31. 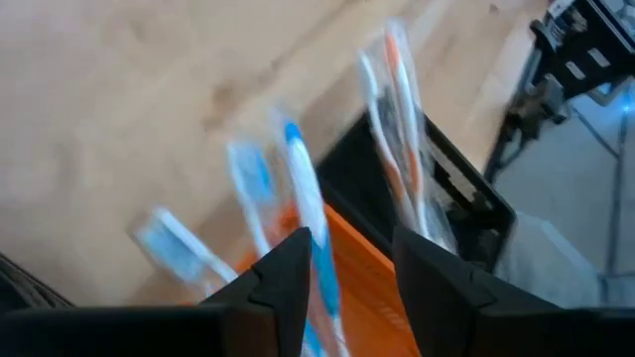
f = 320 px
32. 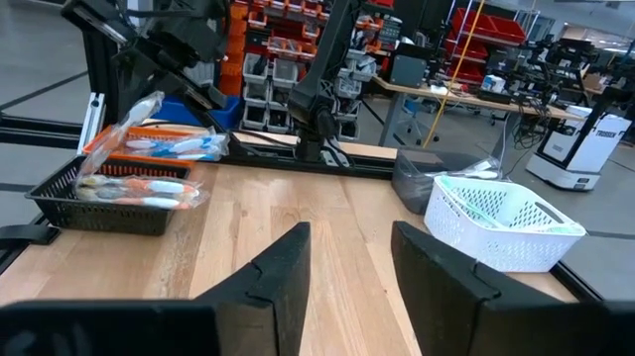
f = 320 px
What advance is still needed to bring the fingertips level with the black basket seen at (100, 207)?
It's 24.2cm.
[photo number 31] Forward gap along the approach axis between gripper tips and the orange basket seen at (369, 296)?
Approx. 8.7cm.
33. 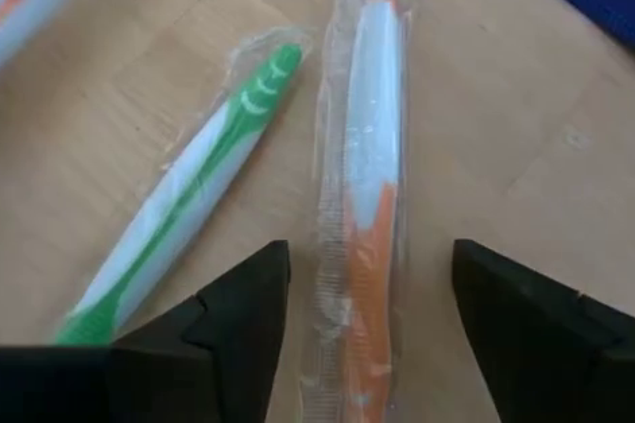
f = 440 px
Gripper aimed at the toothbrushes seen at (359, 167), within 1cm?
nope
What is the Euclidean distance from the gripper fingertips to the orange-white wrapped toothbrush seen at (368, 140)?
Something like 2.9cm.
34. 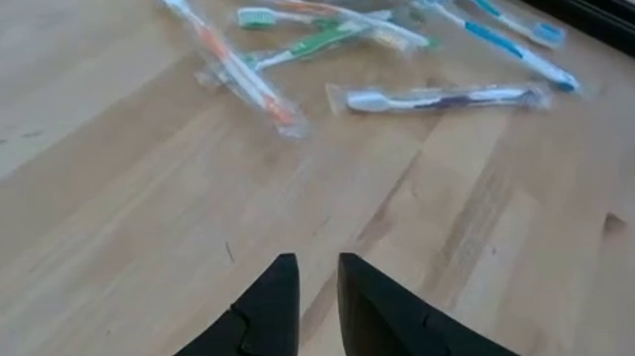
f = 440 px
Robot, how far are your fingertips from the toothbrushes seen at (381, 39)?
roughly 33.5cm
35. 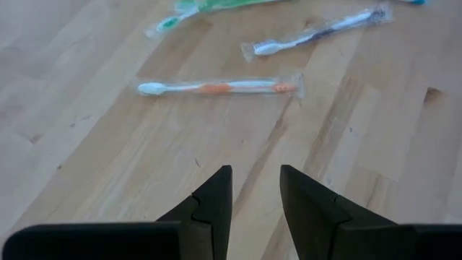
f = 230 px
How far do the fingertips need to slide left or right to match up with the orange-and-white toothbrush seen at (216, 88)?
Maybe 3.1cm left.
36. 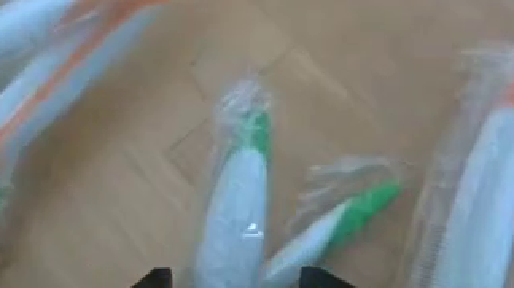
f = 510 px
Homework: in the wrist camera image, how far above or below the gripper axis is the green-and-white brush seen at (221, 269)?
0.3cm up in the wrist view.
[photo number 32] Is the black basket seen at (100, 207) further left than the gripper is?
yep
